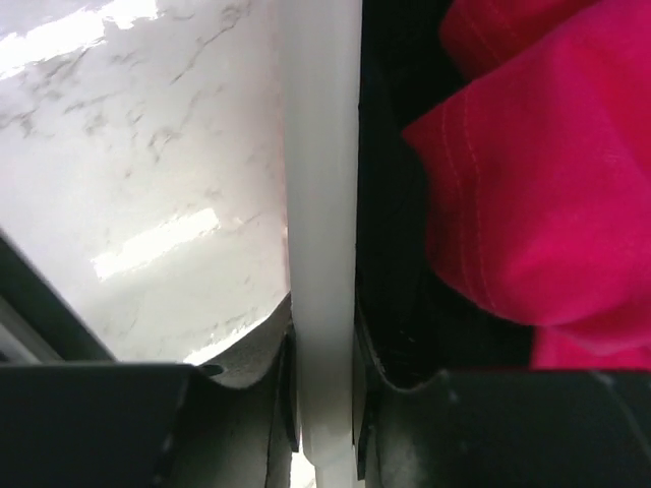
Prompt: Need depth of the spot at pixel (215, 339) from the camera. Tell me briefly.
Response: Estimated at 27.9cm.

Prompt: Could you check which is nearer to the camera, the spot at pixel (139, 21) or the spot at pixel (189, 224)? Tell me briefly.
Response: Going with the spot at pixel (139, 21).

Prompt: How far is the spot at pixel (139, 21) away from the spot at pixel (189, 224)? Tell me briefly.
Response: They're about 10.7cm apart.

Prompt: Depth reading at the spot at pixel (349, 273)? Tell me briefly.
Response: Looks like 10.0cm.

